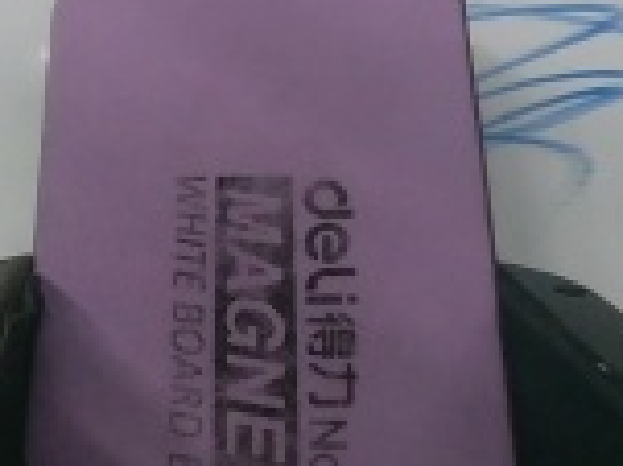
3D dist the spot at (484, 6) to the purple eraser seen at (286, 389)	84 mm.
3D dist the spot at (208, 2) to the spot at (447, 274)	38 mm.
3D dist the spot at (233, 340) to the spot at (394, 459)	18 mm.
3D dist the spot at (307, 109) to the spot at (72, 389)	36 mm.
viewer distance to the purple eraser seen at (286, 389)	83 mm.
